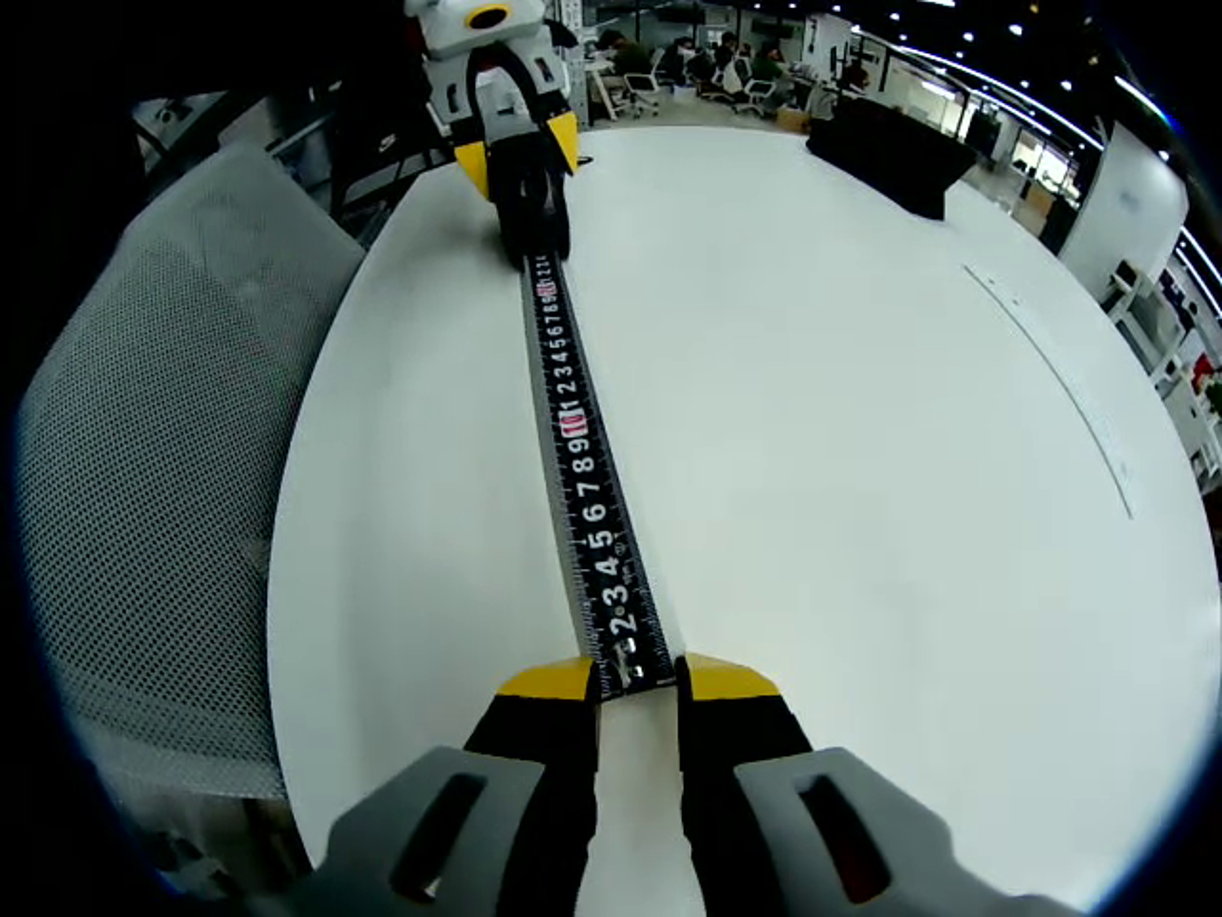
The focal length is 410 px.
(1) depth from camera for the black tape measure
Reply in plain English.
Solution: The camera sees the black tape measure at a depth of 12.1 centimetres.
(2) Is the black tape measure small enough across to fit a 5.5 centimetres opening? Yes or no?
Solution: yes
